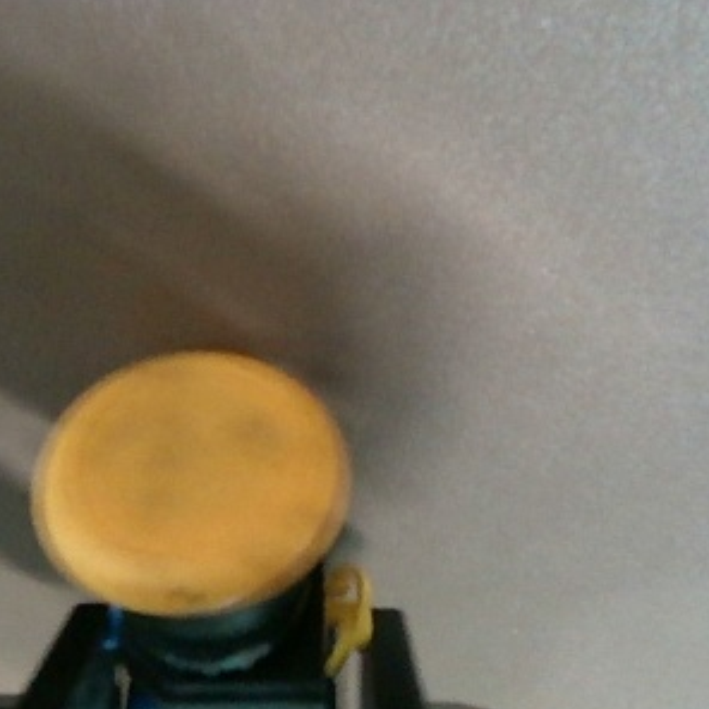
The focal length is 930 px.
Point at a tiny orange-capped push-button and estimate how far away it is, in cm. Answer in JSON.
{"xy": [195, 475], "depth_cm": 11.2}
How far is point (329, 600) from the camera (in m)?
0.143
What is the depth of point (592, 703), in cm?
20.2
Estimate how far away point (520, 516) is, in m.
0.157
